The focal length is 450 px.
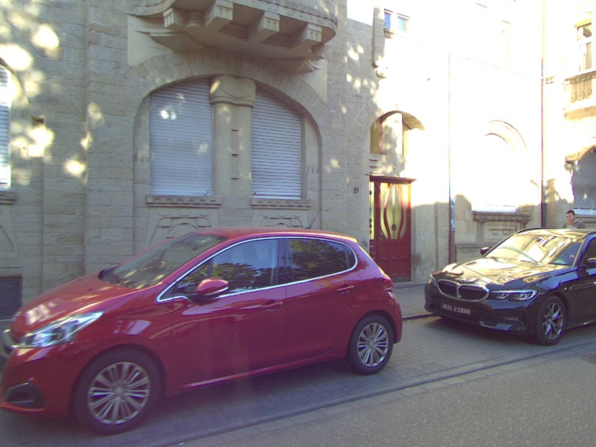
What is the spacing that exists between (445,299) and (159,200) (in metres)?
4.48

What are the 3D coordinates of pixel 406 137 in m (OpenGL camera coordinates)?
(2.54, 1.94, -10.58)

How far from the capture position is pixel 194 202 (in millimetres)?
7170

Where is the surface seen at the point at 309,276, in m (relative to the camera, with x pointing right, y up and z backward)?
(0.11, -0.49, -4.31)

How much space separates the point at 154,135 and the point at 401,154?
6.34 meters

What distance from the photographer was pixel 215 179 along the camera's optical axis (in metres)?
7.44

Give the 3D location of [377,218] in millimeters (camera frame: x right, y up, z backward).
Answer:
(1791, 103, -10172)

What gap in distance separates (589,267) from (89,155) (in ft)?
24.0

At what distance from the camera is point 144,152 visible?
6.80 m

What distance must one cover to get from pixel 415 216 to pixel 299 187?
3.42m

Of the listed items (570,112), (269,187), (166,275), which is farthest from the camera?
(570,112)

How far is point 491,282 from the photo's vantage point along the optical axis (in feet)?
20.3

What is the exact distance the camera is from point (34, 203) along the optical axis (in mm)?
6228

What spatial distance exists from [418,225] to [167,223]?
5.95m

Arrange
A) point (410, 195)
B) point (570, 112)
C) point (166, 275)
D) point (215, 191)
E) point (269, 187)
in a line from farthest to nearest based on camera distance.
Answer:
point (570, 112) → point (410, 195) → point (269, 187) → point (215, 191) → point (166, 275)

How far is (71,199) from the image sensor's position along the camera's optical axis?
6.41 meters

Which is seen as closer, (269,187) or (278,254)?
(278,254)

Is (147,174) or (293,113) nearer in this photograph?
(147,174)

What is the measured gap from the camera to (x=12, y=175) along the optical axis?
609 cm

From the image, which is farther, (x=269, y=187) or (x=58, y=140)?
(x=269, y=187)

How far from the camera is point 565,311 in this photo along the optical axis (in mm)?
6220

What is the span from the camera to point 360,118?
366 inches

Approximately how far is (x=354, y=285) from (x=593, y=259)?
407 cm
